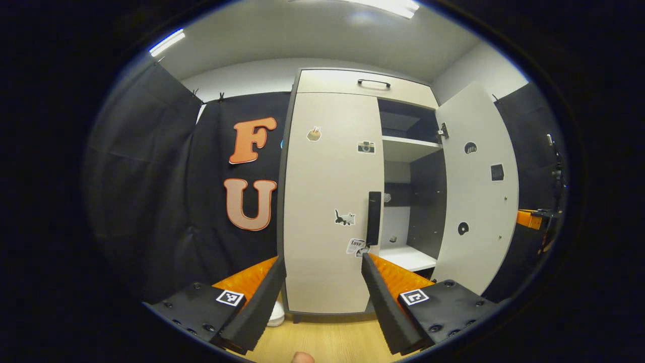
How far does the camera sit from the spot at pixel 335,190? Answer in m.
The depth of the spot at pixel 335,190 is 0.392 m.
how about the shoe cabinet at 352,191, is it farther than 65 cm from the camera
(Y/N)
N
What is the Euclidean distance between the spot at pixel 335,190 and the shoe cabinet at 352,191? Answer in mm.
Measured in 3D, the distance from the spot at pixel 335,190 to the shoe cabinet at 352,191 is 42 mm.
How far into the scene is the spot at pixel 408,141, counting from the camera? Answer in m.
The depth of the spot at pixel 408,141 is 0.447 m.
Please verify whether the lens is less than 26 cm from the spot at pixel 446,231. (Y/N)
N
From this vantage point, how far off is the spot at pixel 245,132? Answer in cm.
From where the picture was taken, the spot at pixel 245,132 is about 84.4 cm away.
